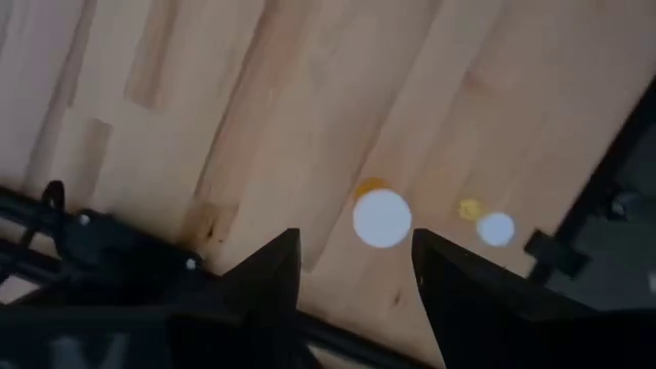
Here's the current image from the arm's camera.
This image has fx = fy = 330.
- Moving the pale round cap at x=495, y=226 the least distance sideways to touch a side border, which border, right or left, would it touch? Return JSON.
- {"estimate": "right"}
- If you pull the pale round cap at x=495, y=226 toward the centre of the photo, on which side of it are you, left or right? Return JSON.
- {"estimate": "left"}
